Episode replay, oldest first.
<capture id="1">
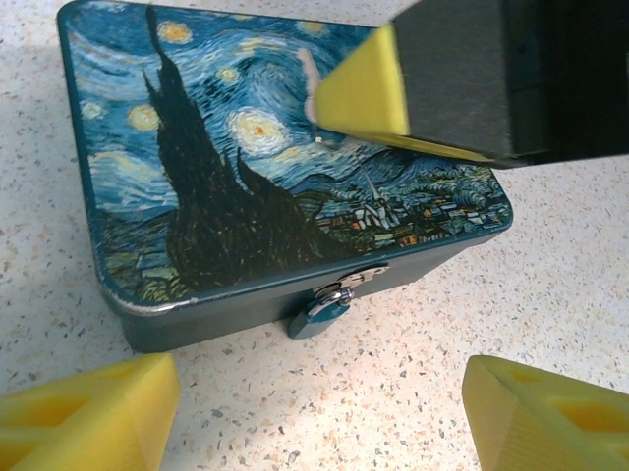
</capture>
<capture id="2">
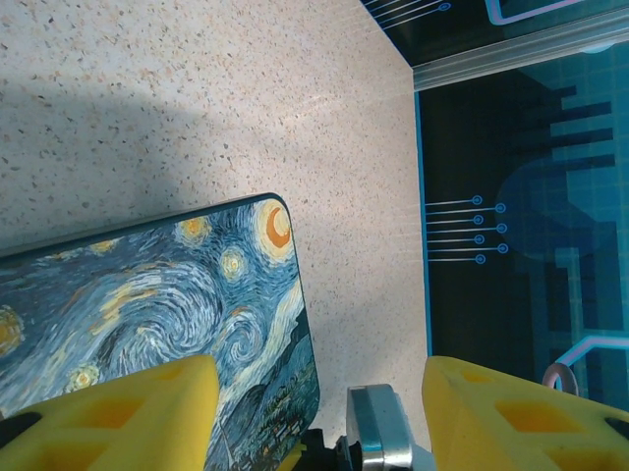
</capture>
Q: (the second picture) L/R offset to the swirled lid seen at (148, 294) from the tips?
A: 5.7 centimeters left, approximately.
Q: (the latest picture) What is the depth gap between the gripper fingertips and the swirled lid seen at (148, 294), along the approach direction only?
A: Roughly 3.5 centimeters.
